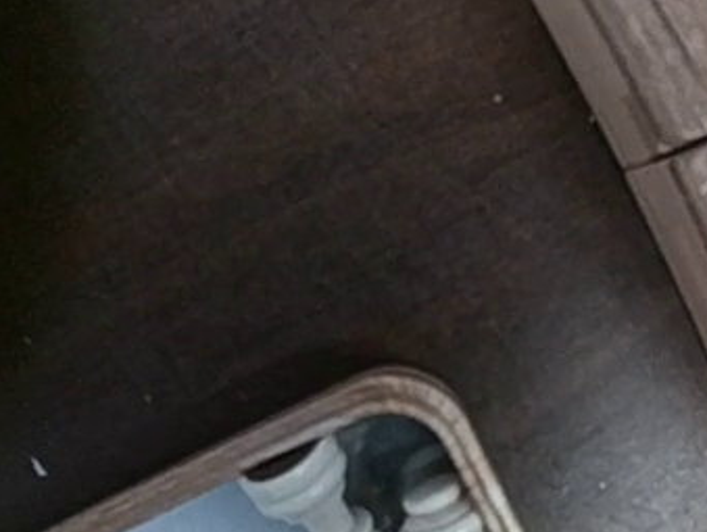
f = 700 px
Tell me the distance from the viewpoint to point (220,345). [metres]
Maybe 0.119 metres.
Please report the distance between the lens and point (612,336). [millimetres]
Maybe 112 millimetres.
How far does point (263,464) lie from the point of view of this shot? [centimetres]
10.6 centimetres or so.
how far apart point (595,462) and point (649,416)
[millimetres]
Looks like 13 millimetres.
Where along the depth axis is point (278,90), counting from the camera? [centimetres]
It's about 11.7 centimetres away.
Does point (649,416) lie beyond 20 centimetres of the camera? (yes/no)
no
